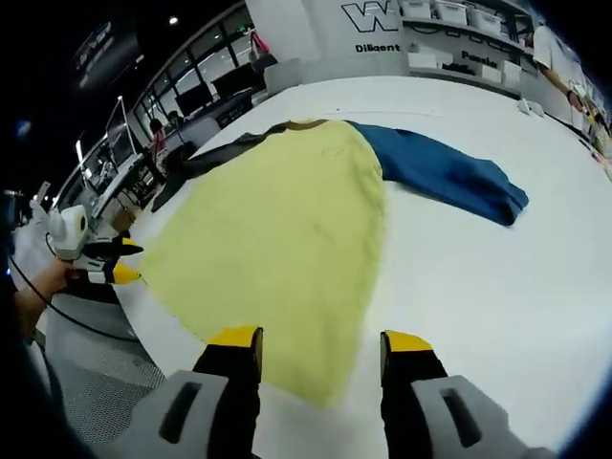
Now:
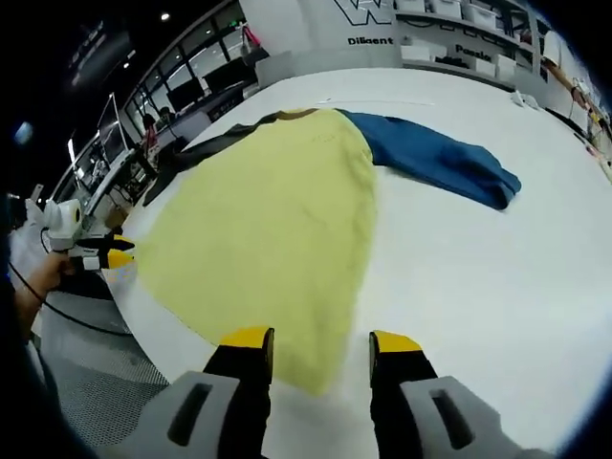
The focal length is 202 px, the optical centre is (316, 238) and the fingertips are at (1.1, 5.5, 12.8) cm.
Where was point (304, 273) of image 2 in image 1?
[313, 287]
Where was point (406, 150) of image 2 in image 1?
[416, 165]
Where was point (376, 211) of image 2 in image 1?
[385, 229]
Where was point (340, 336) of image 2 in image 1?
[349, 352]
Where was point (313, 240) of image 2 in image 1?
[322, 256]
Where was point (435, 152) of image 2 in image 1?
[444, 167]
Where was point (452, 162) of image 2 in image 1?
[461, 177]
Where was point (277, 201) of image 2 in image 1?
[287, 215]
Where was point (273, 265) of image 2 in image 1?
[281, 278]
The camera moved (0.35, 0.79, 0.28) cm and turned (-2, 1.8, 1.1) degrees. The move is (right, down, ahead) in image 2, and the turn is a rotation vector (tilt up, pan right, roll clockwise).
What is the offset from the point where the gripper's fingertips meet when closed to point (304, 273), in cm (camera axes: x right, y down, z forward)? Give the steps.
In image 1: (313, 287)
Lens distortion: small
Without the rotation = (313, 287) rotated by (2, -1.8, -1.1) degrees = (308, 280)
Parallax in y = 280 - 273 = 7 px, too small to triangulate
Estimated depth ≈ 16.0 cm
Right of the camera = (x - centre x) × depth / focal length = (304 - 316) × 16.0 / 202 = -1.0 cm
Down from the camera = (y - centre y) × depth / focal length = (273 - 238) × 16.0 / 202 = 2.8 cm
From the fingertips = (right, down, depth) - fingertips = (-1.0, 2.8, 16.0) - (1.1, 5.5, 12.8) = (-2.1, -2.7, 3.2) cm
Is that point where the fingertips would close? no
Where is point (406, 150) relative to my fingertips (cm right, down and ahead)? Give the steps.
In image 1: (416, 165)
Lens distortion: too large to triangulate
Estimated depth ≈ 21.5 cm
Right of the camera ≈ 11.1 cm
Down from the camera ≈ -10.9 cm
From the fingertips = (right, down, depth) - fingertips = (11.1, -10.9, 21.5) - (1.1, 5.5, 12.8) = (10.0, -16.4, 8.7) cm
Is that point where the fingertips would close? no
